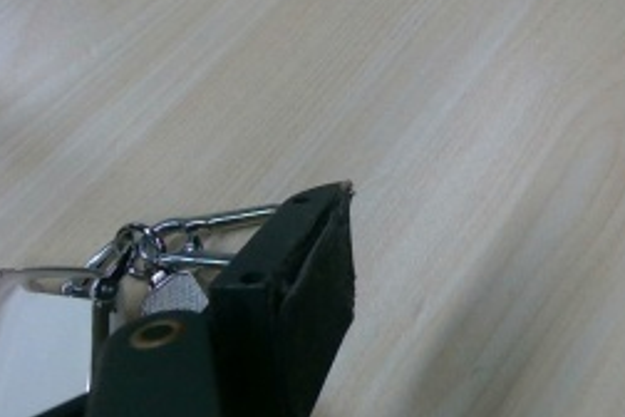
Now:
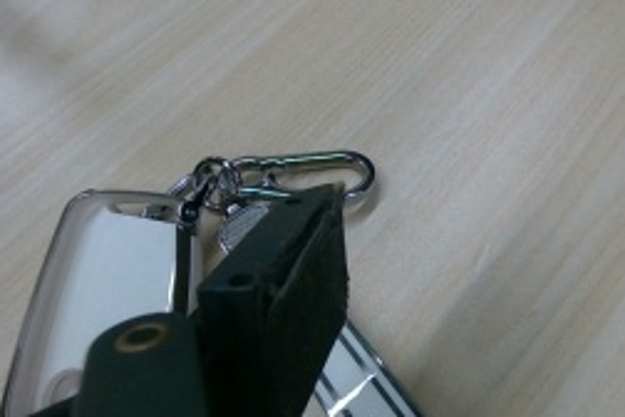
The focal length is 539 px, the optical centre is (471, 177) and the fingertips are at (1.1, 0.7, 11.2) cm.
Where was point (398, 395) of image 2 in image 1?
out of view
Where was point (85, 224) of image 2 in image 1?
out of view
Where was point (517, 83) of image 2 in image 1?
[457, 116]
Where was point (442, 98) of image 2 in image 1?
[378, 138]
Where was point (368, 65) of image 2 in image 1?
[300, 108]
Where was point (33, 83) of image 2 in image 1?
out of view
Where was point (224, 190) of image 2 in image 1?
[146, 259]
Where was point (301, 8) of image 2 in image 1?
[229, 49]
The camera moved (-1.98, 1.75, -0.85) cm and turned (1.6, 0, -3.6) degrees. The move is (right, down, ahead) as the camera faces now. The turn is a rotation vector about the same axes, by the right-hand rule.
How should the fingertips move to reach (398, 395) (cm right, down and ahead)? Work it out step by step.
Same point in image 1: out of view, so can't triangulate
Depth by eye ~ 12.8 cm
Right of the camera = (x - centre x) * depth / focal length = (398 - 471) * 12.8 / 539 = -1.7 cm
Down from the camera = (y - centre y) * depth / focal length = (395 - 177) * 12.8 / 539 = 5.2 cm
Offset = (right, down, depth) - fingertips = (-1.7, 5.2, 12.8) - (1.1, 0.7, 11.2) = (-2.8, 4.5, 1.6) cm
Between the fingers? no
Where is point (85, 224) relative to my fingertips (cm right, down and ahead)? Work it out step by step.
Same point in image 1: out of view, so can't triangulate
Depth by eye ~ 14.8 cm
Right of the camera = (x - centre x) * depth / focal length = (85 - 471) * 14.8 / 539 = -10.6 cm
Down from the camera = (y - centre y) * depth / focal length = (224 - 177) * 14.8 / 539 = 1.3 cm
Offset = (right, down, depth) - fingertips = (-10.6, 1.3, 14.8) - (1.1, 0.7, 11.2) = (-11.7, 0.6, 3.6) cm
Between the fingers? no
